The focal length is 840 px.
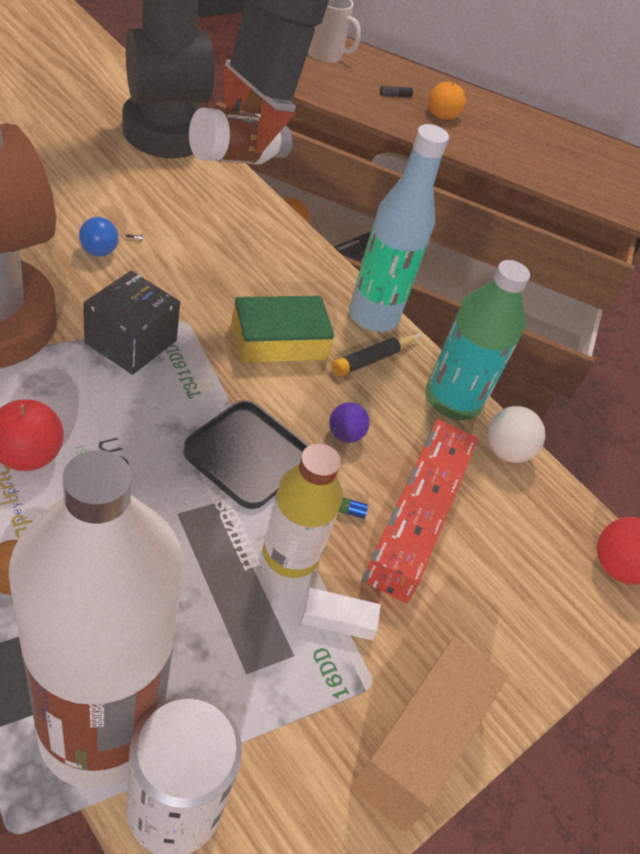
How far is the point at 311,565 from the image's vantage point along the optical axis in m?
0.714

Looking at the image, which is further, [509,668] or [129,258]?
[129,258]

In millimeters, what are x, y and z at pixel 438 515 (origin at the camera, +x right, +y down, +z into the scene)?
(106, 79, 746)

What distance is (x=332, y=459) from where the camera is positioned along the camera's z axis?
637 millimetres

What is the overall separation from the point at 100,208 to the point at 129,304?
23.5cm

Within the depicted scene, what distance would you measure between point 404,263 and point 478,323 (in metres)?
0.125

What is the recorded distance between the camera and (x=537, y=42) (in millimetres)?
2914

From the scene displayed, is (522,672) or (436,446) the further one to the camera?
(436,446)

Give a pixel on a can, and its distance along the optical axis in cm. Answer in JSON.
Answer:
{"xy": [181, 773], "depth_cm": 48.5}

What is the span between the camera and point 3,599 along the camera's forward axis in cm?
65.9

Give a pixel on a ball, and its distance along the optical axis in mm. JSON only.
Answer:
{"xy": [98, 236], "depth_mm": 901}

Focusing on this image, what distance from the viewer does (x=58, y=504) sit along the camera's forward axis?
1.319 feet

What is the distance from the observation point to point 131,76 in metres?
1.032

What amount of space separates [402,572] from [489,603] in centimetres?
9.8

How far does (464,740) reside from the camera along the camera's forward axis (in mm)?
593

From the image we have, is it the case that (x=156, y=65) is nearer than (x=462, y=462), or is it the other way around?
(x=462, y=462)

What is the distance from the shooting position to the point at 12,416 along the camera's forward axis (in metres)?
0.701

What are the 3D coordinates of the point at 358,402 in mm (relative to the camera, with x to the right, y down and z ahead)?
(40, -25, 868)

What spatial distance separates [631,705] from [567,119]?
2226mm
